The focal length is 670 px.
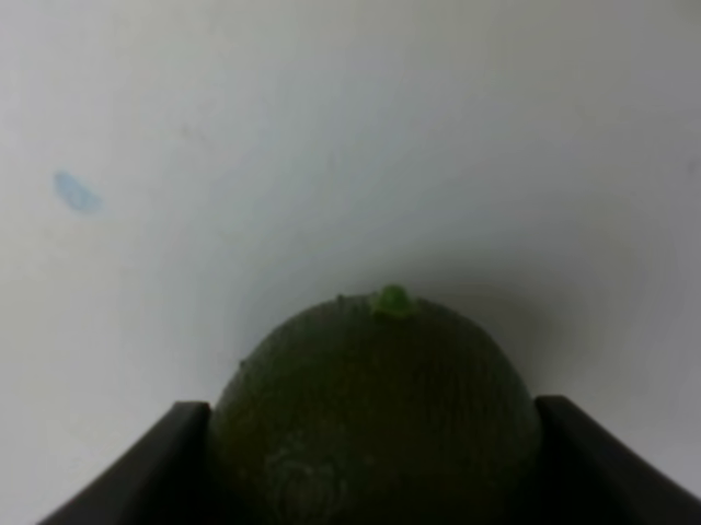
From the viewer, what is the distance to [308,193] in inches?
5.60

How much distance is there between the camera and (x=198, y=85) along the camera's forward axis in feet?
0.441

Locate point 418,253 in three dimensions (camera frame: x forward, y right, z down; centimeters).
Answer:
(14.7, 1.4, -0.3)

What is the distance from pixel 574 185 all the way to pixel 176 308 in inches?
3.59

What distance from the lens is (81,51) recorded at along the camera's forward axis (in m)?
0.133

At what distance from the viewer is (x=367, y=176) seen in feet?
0.463

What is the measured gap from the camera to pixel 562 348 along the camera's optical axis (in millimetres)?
155

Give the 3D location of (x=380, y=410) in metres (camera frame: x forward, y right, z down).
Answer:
(0.097, 0.004, 0.021)

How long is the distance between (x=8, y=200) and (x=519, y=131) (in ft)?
0.355

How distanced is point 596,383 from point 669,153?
0.179 ft

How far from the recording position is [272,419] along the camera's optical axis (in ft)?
0.325

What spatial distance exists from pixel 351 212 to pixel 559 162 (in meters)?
0.045

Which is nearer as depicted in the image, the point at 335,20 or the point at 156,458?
the point at 156,458

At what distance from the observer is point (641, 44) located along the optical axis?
134mm

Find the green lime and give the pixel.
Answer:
(372, 373)

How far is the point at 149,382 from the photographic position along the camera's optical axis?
0.156 m

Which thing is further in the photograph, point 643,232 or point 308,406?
point 643,232
